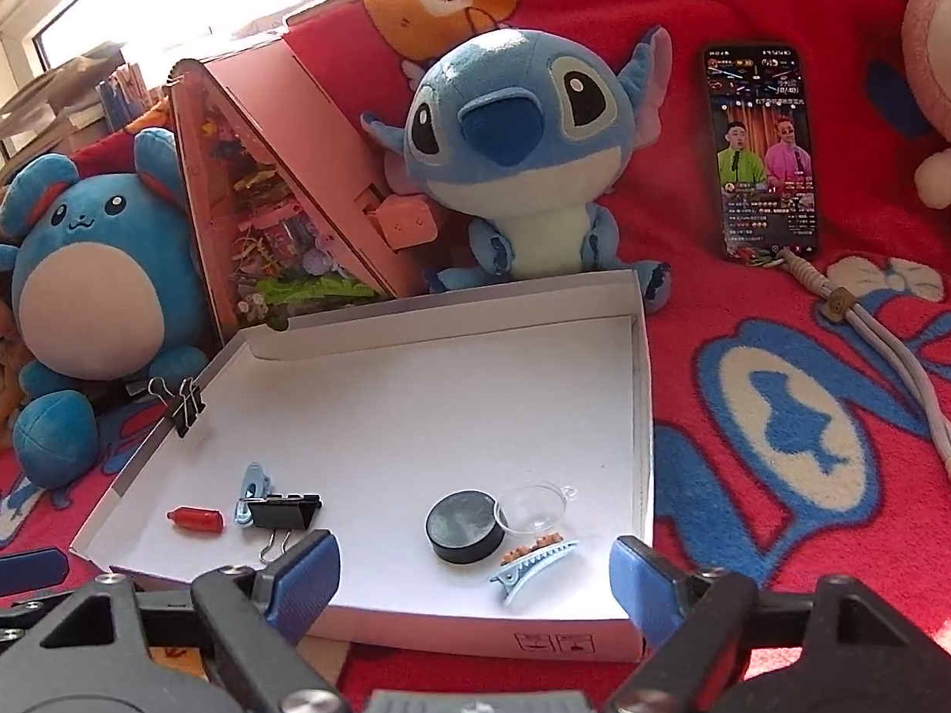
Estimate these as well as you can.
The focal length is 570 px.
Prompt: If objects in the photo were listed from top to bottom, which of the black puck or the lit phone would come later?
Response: the black puck

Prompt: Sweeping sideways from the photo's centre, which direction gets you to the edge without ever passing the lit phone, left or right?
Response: left

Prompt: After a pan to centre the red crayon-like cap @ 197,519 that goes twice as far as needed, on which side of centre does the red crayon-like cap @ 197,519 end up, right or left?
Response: right

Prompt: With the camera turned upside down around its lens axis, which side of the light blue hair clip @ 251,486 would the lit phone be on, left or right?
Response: left

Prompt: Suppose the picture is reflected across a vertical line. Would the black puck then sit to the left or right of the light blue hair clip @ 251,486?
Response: left

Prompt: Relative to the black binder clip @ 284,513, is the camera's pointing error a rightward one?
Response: yes

